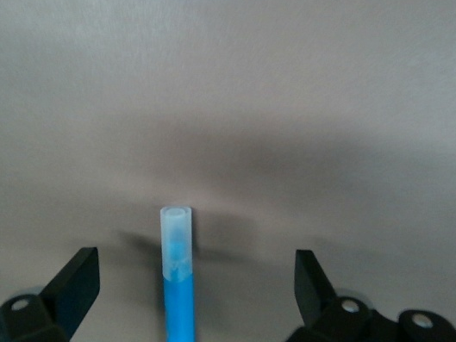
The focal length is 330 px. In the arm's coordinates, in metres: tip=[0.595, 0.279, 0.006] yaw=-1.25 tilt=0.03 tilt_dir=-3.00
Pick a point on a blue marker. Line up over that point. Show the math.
Blue marker: pixel (178, 274)
Where the gripper would land: (202, 247)
Offset right in the picture ≈ -0.012 m
Offset up in the picture ≈ -0.010 m
Picture right, in the arm's axes = (cos(yaw), sin(yaw)) = (cos(-1.25), sin(-1.25)) = (0.315, -0.949)
Picture up, in the arm's axes = (-sin(yaw), cos(yaw)) = (0.949, 0.315)
Move = offset right × picture right + offset up × picture up = -0.012 × (0.315, -0.949) + (-0.010) × (0.949, 0.315) = (-0.013, 0.008) m
Goal = tip + move = (0.595, 0.279) + (-0.013, 0.008) = (0.582, 0.287) m
Distance to move = √((-0.013)² + 0.008²) = 0.015 m
Lined up before moving (within 0.02 m)? 0.015 < 0.02, so yes
